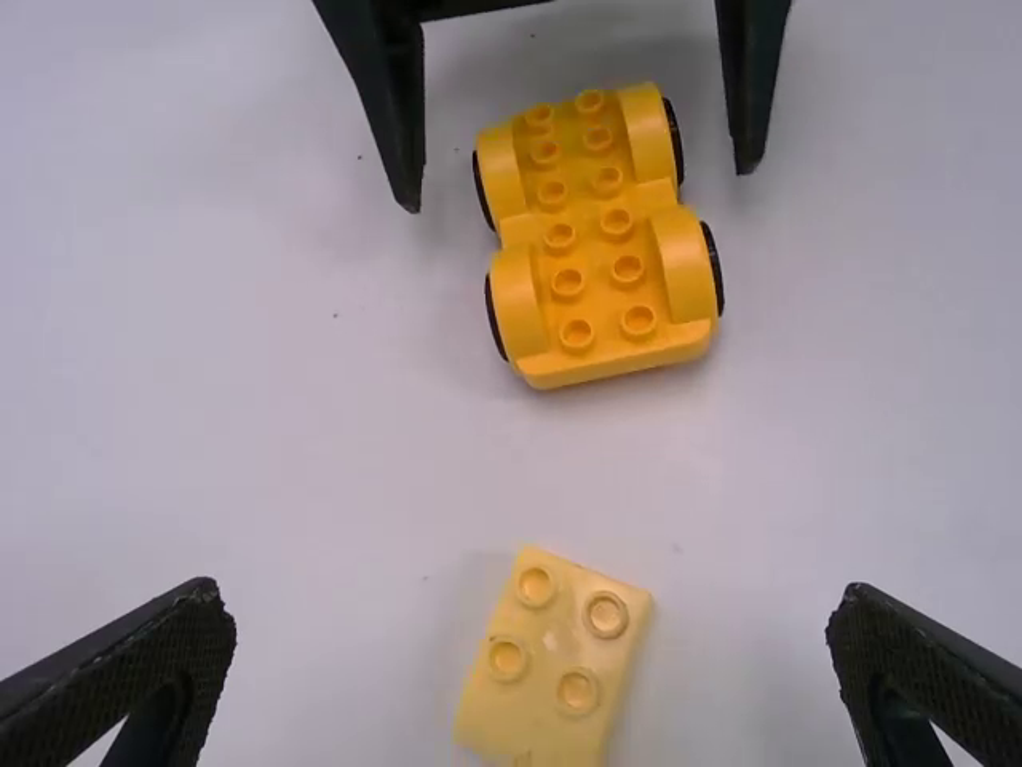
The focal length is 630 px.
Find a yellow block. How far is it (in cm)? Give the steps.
Position in the image: (545, 687)
Edge pixels: (482, 645), (623, 690)
Span in pixels = √((623 − 482)² + (690 − 645)²) = 148 px
Actual span ≈ 3.1 cm
Depth = focal length × actual span / span in pixels = 630 × 3.1 / 148 = 13.2 cm
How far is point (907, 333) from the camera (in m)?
0.164
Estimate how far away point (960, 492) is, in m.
0.146
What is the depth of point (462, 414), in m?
0.185
